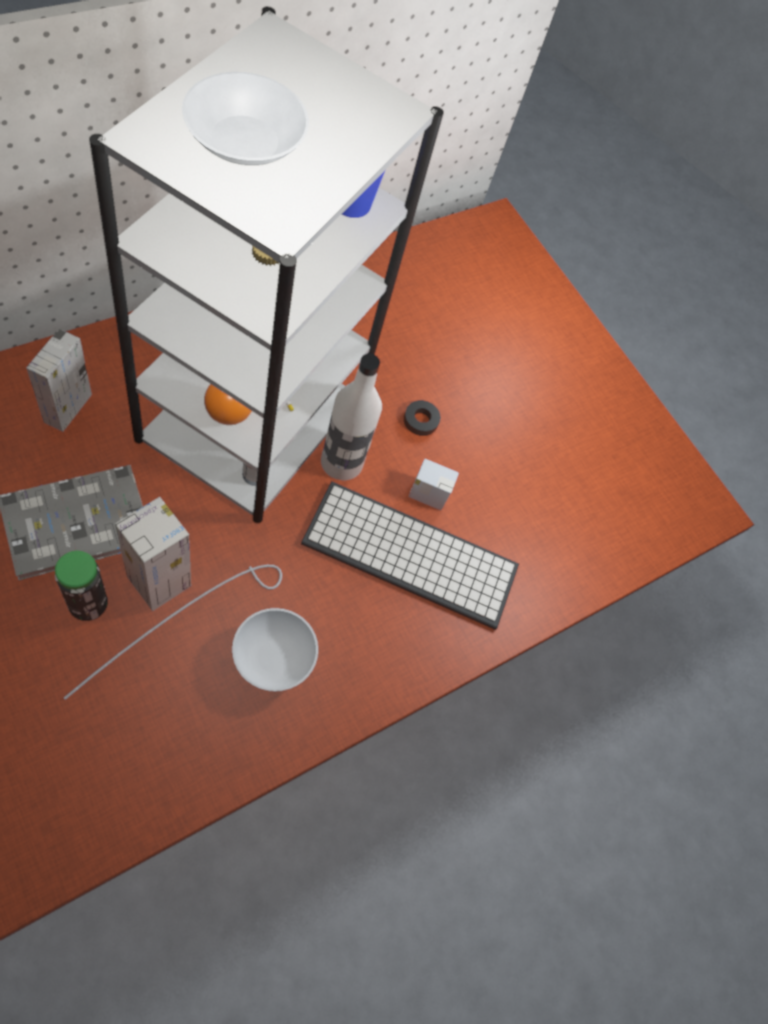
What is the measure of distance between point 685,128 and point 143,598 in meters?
2.63

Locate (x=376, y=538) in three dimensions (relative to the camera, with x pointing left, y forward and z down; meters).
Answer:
(0.013, 1.452, 0.045)

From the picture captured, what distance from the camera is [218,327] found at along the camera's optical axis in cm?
121.4

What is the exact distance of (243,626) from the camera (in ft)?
4.33

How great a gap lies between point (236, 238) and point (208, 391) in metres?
0.26

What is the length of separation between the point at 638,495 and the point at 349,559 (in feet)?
1.90

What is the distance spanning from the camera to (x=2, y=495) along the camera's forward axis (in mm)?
1362

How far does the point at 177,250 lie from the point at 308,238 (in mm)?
238

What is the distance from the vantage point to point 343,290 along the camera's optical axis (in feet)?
4.22

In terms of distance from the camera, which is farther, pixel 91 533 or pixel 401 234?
pixel 91 533

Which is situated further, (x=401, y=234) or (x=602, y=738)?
(x=602, y=738)

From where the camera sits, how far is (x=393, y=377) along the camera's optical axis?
1628 mm

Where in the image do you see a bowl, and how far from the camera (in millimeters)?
[275, 649], 1348 millimeters

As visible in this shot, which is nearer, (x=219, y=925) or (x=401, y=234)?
(x=401, y=234)

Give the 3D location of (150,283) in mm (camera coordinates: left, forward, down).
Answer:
(453, 1658, -443)

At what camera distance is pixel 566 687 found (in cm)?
207.9

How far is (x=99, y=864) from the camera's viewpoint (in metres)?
1.17

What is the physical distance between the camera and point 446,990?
1741mm
